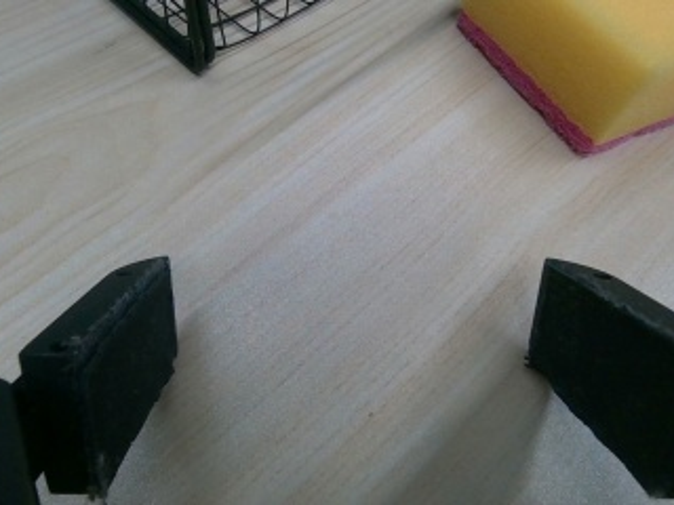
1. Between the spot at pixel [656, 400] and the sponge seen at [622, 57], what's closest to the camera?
the spot at pixel [656, 400]
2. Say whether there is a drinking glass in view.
No, there isn't.
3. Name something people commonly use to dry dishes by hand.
A dish towel
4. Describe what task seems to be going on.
The gripper may be about to pick up the sponge, perhaps to put it in the black wire basket.
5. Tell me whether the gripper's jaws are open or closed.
The gripper's jaws are open, with nothing between them.
